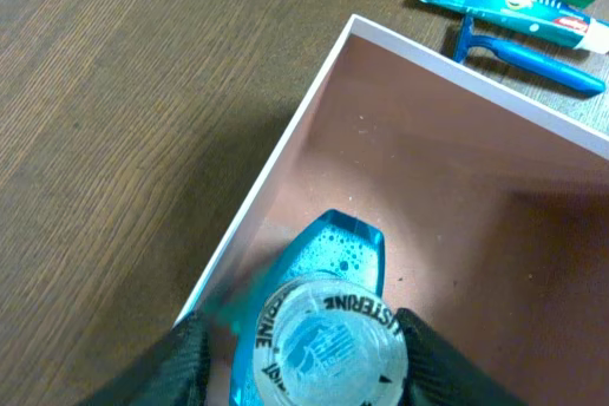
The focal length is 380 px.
Can you confirm the jaws are lined up with the small teal bottle to within 2.7 cm? Yes.
What's the depth to the small teal bottle? ~12.1 cm.
